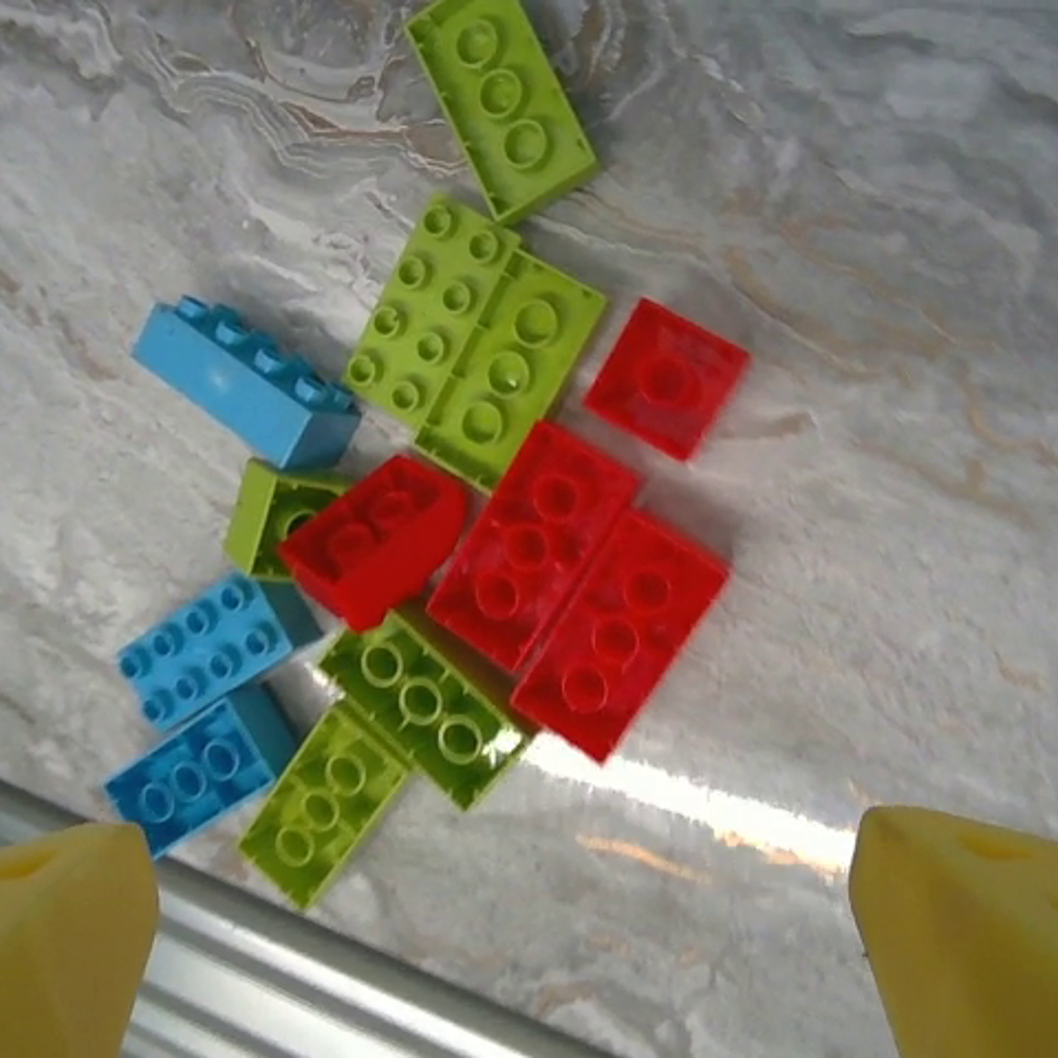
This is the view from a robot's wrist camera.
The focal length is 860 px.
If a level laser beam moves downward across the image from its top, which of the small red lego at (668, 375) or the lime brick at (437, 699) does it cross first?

the small red lego

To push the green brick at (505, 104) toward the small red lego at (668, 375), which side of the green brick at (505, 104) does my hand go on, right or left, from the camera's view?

left

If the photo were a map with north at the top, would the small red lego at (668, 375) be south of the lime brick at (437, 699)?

no

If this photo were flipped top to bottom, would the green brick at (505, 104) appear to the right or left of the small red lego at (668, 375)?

left

